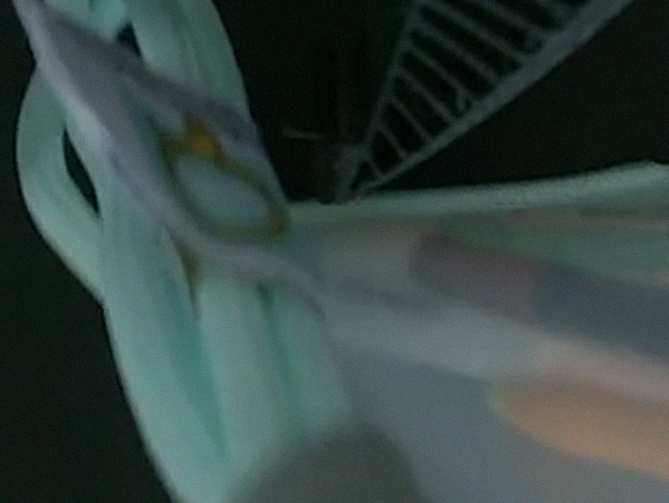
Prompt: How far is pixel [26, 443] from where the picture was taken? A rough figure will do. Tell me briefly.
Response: It's about 245 millimetres away.

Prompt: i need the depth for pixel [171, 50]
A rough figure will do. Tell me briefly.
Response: The depth is 136 millimetres.

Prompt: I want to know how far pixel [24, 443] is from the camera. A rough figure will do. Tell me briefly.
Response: Around 245 millimetres.

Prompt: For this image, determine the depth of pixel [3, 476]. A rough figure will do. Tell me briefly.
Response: It's roughly 248 millimetres from the lens.

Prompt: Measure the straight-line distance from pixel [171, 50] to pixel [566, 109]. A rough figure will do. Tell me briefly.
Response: It's about 122 millimetres.

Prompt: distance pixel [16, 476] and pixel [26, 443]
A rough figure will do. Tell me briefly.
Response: It's about 11 millimetres.

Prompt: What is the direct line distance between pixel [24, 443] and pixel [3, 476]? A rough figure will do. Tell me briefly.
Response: 12 millimetres or so.

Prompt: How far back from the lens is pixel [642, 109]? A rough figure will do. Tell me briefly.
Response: Close to 237 millimetres.

